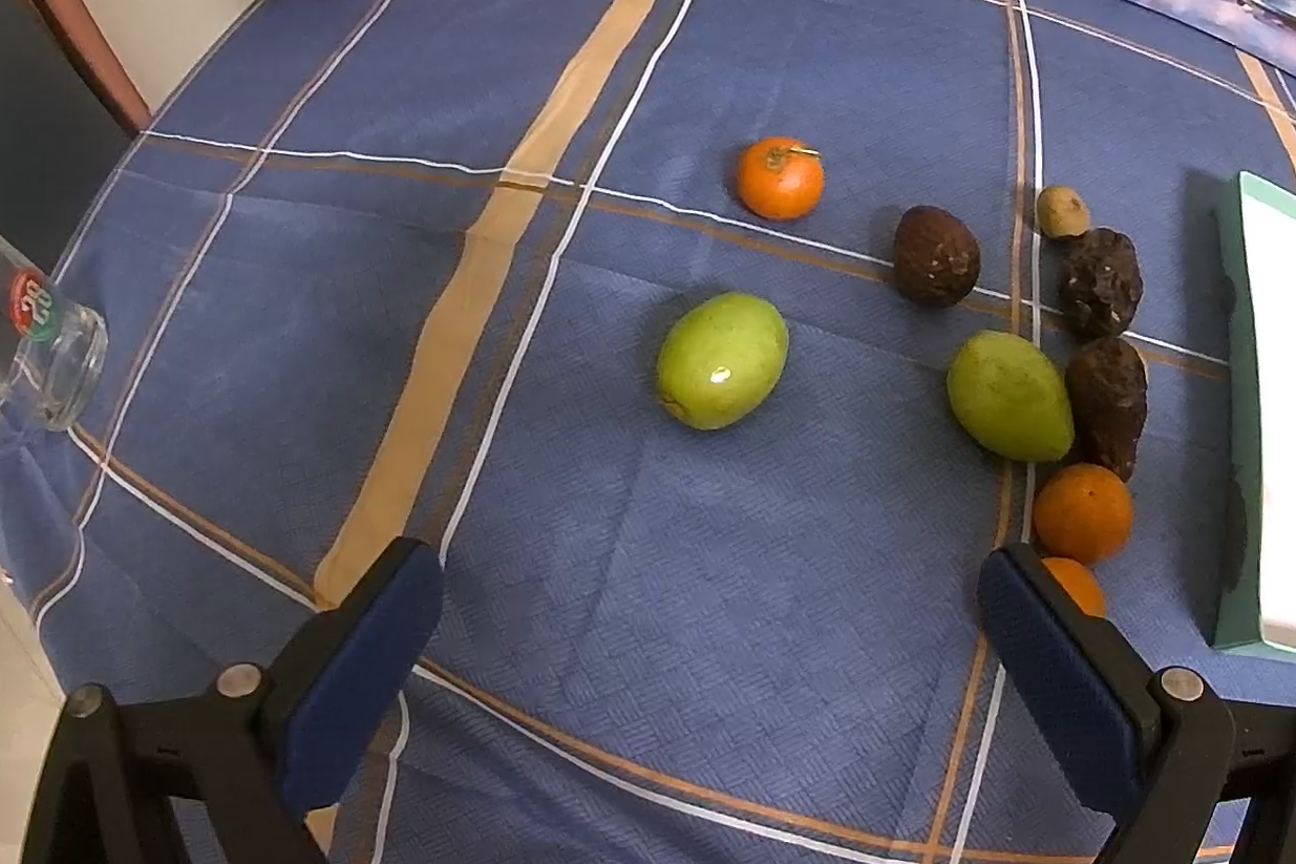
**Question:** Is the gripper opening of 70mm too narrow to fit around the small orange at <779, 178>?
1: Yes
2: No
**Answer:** 2

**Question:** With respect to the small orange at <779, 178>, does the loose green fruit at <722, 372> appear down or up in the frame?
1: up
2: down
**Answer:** 2

